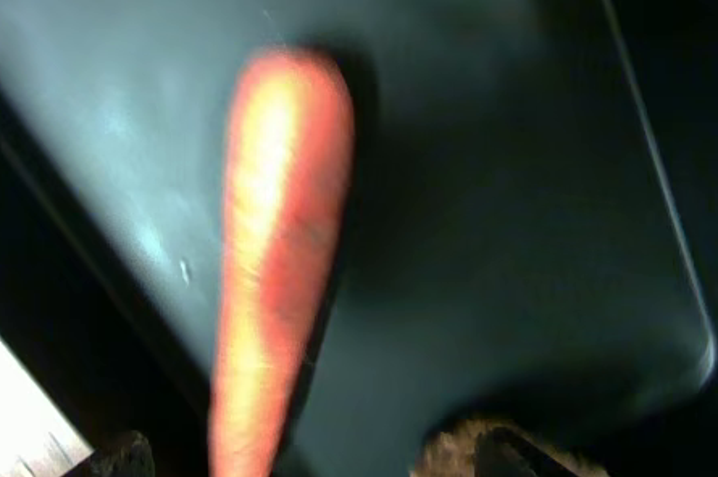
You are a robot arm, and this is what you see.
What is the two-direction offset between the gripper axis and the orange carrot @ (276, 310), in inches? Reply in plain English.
0.4 inches to the left and 0.1 inches up in the gripper frame.
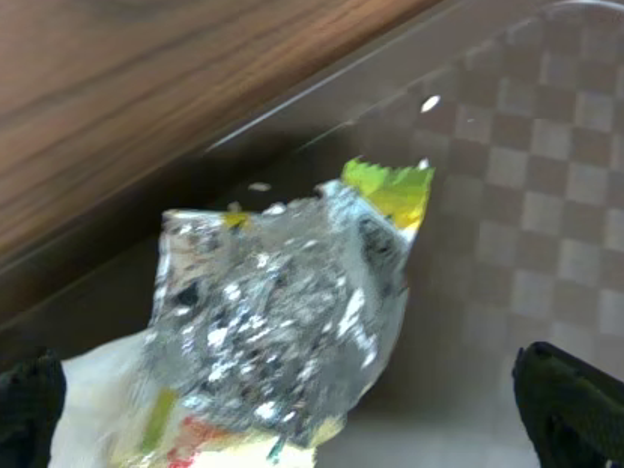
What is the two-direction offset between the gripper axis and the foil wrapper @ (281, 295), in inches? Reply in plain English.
0.0 inches to the left and 0.2 inches up in the gripper frame.
